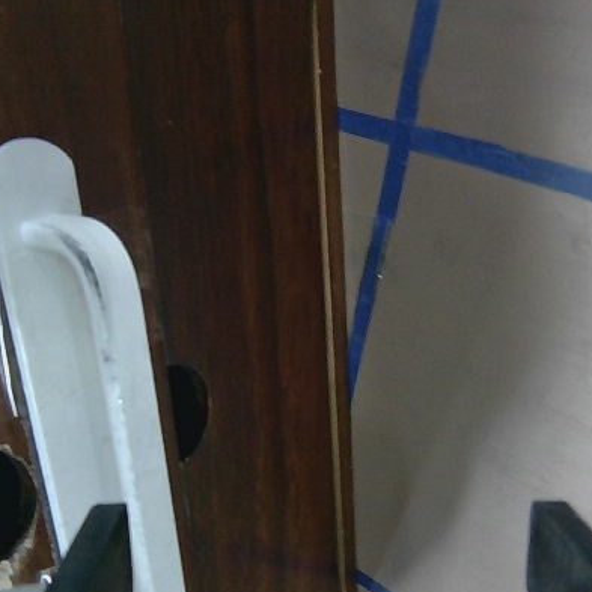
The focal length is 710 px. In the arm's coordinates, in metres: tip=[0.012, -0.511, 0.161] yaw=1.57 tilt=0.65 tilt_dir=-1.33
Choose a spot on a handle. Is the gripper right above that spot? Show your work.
Handle: at (65, 273)
Spot straight below the gripper: (551, 330)
Error right in the image: about -0.091 m
Error up in the image: about 0.043 m
Image right, in the arm's axes = (cos(yaw), sin(yaw)) = (cos(1.57), sin(1.57)) = (0.001, 1.000)
Image up, in the arm's axes = (-sin(yaw), cos(yaw)) = (-1.000, 0.001)
Move = error right * image right + error up * image up = -0.091 * (0.001, 1.000) + 0.043 * (-1.000, 0.001) = (-0.043, -0.091) m
Target = tip + move = (0.012, -0.511) + (-0.043, -0.091) = (-0.031, -0.602) m
Distance to move = sqrt((-0.043)^2 + (-0.091)^2) = 0.101 m
Lined up (within 0.02 m)? 0.101 >= 0.02, so no
